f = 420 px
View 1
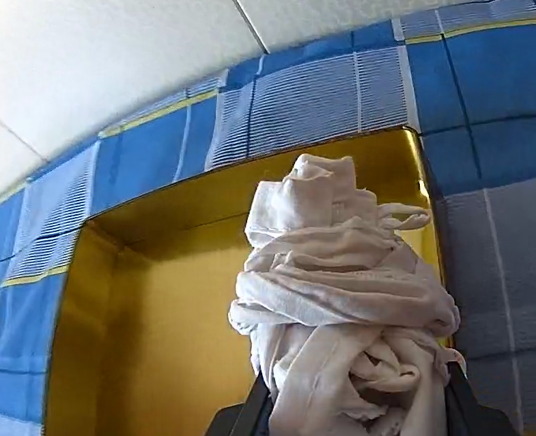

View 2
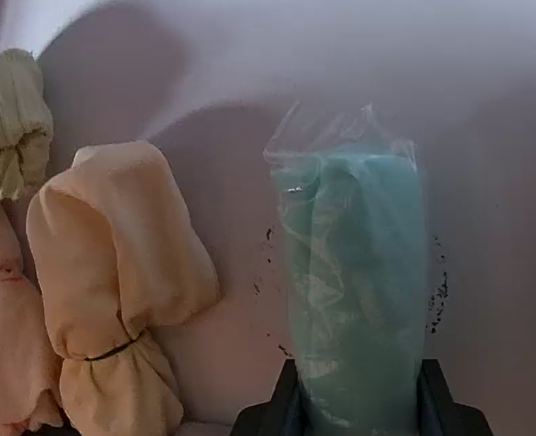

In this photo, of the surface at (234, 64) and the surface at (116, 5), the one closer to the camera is the surface at (234, 64).
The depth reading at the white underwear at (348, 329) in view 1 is 0.095 m.
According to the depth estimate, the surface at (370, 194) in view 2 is 0.089 m from the camera.
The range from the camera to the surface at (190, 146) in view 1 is 0.397 m.
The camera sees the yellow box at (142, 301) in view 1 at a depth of 0.328 m.
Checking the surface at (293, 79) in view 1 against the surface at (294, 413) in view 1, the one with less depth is the surface at (294, 413) in view 1.
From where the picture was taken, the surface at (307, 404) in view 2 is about 0.098 m away.
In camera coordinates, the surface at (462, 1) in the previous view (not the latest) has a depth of 0.329 m.
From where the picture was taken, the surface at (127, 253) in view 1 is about 0.364 m away.
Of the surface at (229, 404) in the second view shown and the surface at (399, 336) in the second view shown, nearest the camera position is the surface at (399, 336) in the second view shown.
